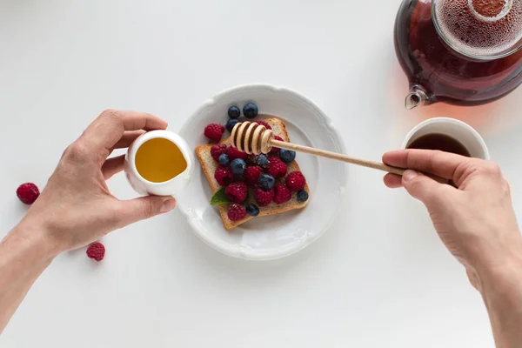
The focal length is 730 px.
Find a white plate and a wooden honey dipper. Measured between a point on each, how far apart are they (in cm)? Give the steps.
White plate: at (312, 168), depth ≈ 80.5 cm
Wooden honey dipper: at (267, 140), depth ≈ 67.6 cm
Difference in the image plane ≈ 5.7 cm
Depth difference = 80.5 - 67.6 = 12.9 cm
Total distance = √(difference in the image plane² + depth difference²) = √(5.7² + 12.9²) = 14.1 cm
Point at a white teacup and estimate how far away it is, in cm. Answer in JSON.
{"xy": [452, 132], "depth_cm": 74.2}
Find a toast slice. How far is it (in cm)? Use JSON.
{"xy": [263, 210], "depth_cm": 79.1}
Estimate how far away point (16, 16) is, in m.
0.833
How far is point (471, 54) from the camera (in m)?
0.673
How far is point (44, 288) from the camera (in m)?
0.800
